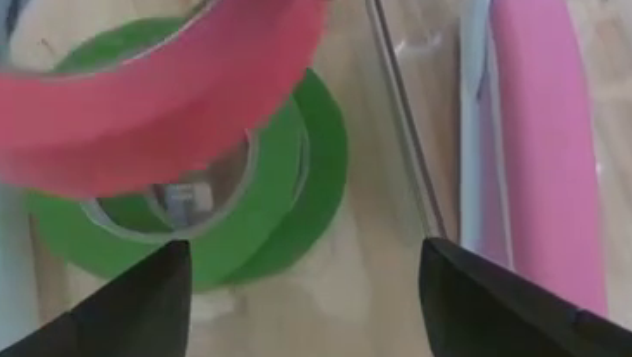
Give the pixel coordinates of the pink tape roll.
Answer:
(108,44)

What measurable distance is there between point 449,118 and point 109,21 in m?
0.19

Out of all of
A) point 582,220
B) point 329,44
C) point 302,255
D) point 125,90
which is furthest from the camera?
point 329,44

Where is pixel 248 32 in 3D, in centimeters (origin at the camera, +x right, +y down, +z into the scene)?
(-1.5, -3.3, 12.4)

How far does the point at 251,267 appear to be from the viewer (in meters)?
0.26

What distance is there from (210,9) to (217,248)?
14.4 cm

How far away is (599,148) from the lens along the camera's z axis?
30.7 centimetres

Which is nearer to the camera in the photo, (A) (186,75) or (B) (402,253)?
(A) (186,75)

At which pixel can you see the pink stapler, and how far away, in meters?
[539, 130], 0.238 meters

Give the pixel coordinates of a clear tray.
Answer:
(400, 111)

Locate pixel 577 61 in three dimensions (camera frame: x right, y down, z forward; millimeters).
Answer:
(110, -50, 249)

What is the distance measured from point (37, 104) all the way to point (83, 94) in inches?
0.41

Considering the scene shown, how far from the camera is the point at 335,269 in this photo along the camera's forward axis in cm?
28.0

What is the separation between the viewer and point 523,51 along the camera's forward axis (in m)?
0.25

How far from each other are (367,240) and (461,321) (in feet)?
0.64

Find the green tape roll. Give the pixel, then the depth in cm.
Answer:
[229,200], 25.4 cm

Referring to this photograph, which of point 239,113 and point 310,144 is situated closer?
point 239,113

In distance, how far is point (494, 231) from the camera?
0.24m

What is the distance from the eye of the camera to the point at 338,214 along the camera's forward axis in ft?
0.94

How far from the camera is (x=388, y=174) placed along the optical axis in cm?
29.4

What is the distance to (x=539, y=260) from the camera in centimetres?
22.2
